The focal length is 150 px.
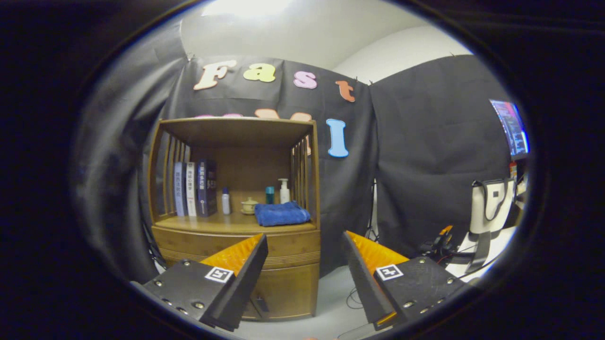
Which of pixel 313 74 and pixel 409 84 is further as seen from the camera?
pixel 313 74

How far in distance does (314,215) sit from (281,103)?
0.83 metres

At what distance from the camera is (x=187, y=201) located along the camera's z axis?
0.49 metres

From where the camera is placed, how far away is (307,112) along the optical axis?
94.4 centimetres

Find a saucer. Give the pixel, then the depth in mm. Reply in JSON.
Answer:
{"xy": [248, 206], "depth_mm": 598}

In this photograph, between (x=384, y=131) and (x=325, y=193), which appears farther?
(x=384, y=131)

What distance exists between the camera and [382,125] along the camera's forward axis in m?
1.05

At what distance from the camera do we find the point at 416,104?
2.502ft

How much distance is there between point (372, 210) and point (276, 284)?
95.5 centimetres

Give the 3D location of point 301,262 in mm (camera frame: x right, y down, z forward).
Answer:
(-13, 301, 402)

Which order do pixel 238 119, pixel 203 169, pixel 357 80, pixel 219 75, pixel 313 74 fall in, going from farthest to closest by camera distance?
pixel 357 80
pixel 313 74
pixel 219 75
pixel 203 169
pixel 238 119

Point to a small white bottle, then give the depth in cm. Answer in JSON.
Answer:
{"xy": [226, 201], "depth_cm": 59.1}

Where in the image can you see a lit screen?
(513, 127)

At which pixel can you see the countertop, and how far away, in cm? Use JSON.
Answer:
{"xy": [222, 225], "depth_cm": 41.7}

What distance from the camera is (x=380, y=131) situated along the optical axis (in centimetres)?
107.3

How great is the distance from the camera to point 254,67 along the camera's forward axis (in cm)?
85.0

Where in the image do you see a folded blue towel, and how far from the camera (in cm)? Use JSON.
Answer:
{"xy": [282, 213], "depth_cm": 46.1}

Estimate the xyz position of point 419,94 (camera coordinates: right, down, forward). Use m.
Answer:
(0.802, -0.665, 0.719)

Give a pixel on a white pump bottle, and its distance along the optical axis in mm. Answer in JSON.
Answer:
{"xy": [284, 191], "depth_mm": 679}

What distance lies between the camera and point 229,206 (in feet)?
1.98

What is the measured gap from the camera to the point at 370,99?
1126 millimetres

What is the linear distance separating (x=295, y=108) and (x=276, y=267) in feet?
3.22

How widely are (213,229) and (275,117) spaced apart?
0.78 meters
